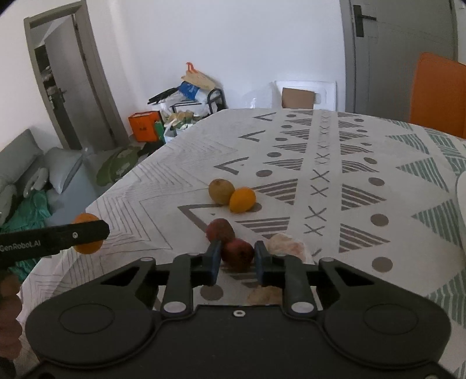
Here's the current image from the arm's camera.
Q1. Would a camera move just long enough to touch the brown kiwi be too short to touch the small dark red fruit at [237, 254]?
A1. No.

Q2. Printing this photo line by line beginning at the top, would the brown kiwi start printing later than the small dark red fruit at [237, 254]?
A2. No.

